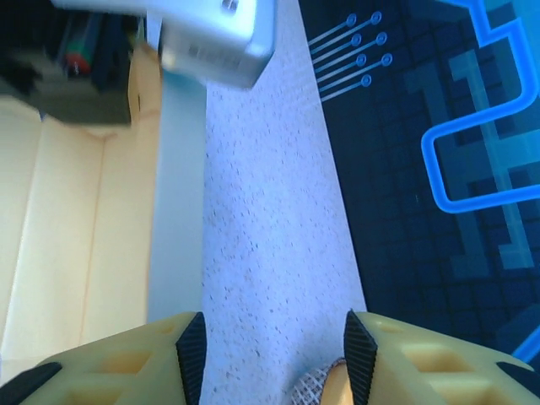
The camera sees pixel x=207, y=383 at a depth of 10.8 inches.
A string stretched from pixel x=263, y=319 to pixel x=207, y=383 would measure 3.5 inches.
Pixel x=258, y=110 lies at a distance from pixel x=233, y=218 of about 6.3 inches.
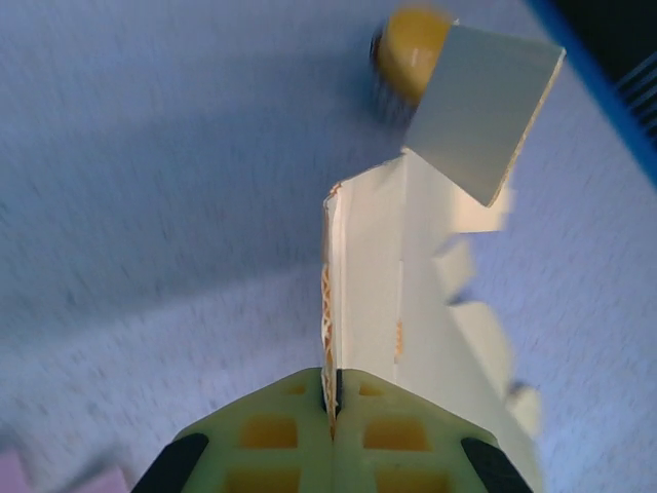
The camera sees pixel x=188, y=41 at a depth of 14.8 inches.
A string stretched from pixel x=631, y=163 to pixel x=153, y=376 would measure 23.5 inches.
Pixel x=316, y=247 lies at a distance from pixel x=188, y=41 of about 9.2 inches.
